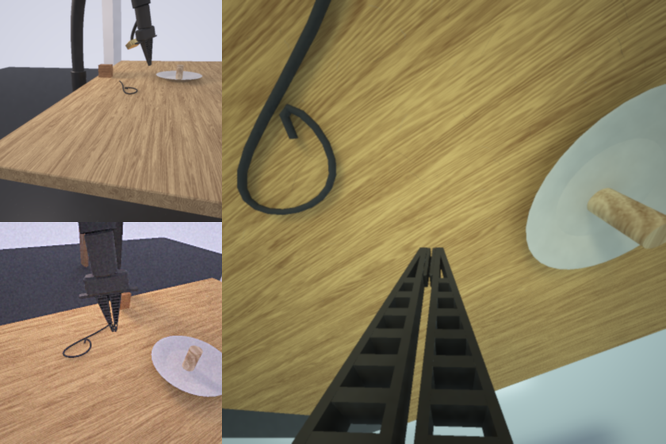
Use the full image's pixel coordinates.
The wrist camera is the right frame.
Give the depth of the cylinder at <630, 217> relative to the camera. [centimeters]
17.8cm or so.
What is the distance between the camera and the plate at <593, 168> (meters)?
Its depth is about 0.192m.
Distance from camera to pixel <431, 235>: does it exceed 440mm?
Nope.
